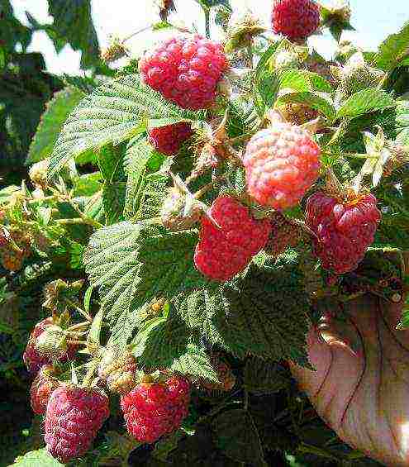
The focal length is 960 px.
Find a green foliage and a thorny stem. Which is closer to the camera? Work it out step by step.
Green foliage: at (111, 118), depth ≈ 29.1 cm
Thorny stem: at (90, 374), depth ≈ 34.6 cm
Depths: 29.1 < 34.6
Answer: green foliage
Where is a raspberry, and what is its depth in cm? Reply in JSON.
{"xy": [185, 70], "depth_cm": 26.5}
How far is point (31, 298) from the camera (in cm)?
42.1
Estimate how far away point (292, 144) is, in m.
0.25
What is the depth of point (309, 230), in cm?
28.2
